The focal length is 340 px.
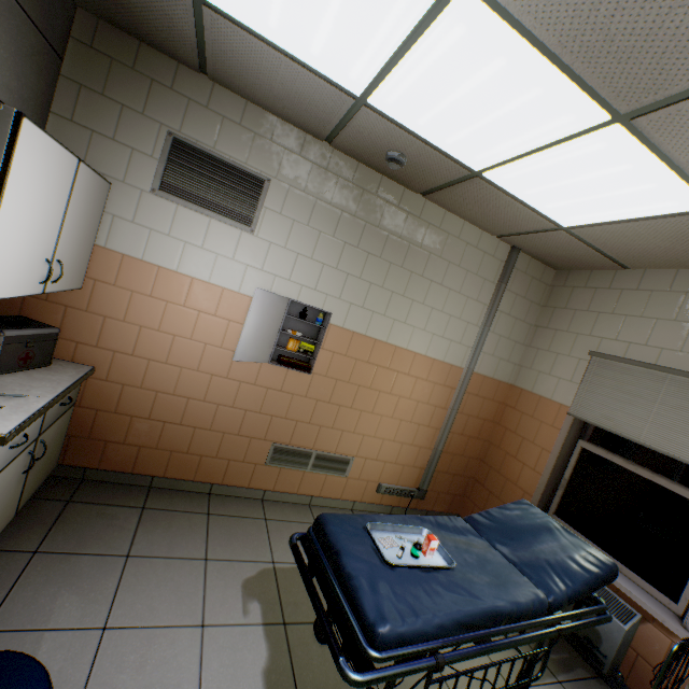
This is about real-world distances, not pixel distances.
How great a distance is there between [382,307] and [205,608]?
2681mm

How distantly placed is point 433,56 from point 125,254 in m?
2.41

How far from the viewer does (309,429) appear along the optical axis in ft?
11.2

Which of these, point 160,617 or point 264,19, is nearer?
point 264,19

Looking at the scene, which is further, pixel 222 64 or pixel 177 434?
pixel 177 434

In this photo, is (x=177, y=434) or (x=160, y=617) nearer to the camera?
(x=160, y=617)

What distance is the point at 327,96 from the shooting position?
2270 mm

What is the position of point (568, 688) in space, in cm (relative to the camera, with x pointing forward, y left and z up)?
(246, -160, -246)

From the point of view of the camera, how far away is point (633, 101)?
1.53m

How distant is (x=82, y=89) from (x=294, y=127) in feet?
4.79

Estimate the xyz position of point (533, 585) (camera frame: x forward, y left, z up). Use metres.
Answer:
(2.07, -1.13, -1.44)

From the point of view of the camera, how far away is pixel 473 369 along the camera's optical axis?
12.8ft

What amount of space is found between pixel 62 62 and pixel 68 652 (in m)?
3.46

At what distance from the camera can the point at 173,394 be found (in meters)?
2.93

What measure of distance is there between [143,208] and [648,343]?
4325mm

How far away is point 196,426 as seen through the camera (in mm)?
3049

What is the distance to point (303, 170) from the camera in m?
2.92

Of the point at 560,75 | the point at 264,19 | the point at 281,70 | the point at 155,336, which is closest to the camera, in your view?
the point at 560,75

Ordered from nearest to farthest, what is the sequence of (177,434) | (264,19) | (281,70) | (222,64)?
(264,19)
(281,70)
(222,64)
(177,434)

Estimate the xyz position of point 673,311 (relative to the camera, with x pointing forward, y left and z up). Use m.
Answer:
(2.93, -2.79, 0.28)

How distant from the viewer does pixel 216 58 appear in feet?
7.50

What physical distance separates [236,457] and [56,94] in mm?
3024

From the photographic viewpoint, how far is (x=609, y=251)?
3068mm
